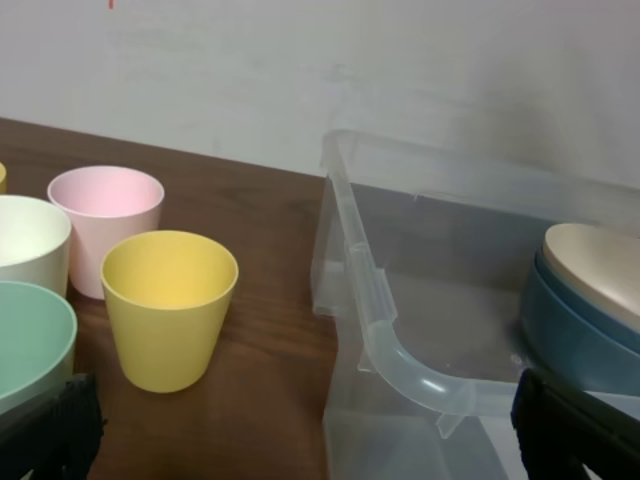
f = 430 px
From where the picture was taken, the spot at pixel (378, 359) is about 6.2in away.
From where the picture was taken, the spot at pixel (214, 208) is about 18.9in away.
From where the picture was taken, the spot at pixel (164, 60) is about 20.8in away.
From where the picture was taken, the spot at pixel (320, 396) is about 11.9in away.
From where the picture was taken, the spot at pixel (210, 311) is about 9.4in away.
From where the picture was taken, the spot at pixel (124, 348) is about 9.8in away.
